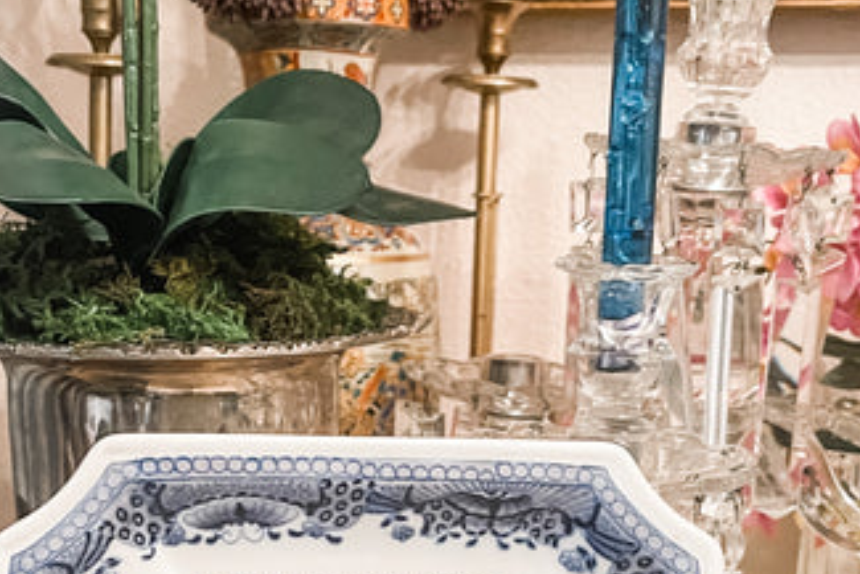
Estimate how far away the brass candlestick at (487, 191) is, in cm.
96.7
